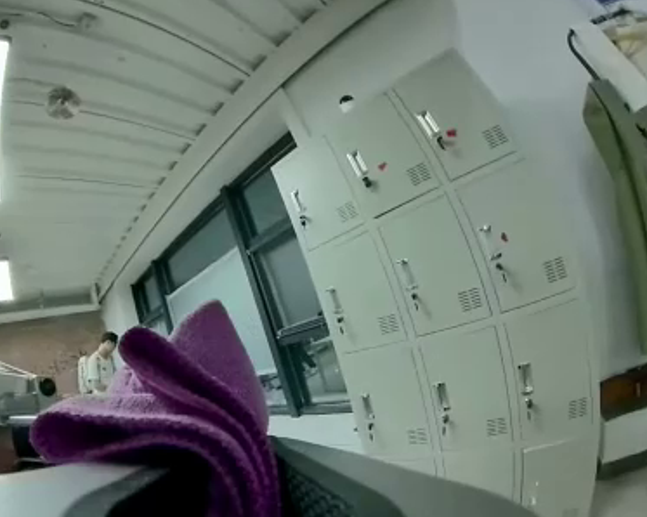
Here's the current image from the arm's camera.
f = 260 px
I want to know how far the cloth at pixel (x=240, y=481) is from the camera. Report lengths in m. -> 0.065 metres
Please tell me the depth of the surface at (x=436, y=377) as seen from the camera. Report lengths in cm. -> 90.5 centimetres
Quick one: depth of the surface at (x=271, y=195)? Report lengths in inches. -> 95.9 inches
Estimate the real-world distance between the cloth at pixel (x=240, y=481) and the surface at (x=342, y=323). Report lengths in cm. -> 103.7 centimetres
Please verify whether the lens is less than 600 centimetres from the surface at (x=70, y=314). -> yes
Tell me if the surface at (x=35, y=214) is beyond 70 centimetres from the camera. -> yes
